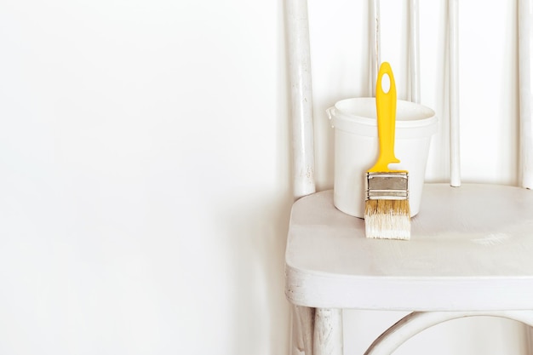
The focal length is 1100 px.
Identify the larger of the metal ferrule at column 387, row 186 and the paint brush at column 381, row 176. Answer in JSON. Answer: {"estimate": "paint brush"}
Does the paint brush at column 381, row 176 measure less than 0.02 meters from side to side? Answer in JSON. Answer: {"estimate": false}
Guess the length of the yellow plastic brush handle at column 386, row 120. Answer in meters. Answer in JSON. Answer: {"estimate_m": 0.14}
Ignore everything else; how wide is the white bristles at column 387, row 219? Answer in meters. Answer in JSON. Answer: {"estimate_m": 0.06}
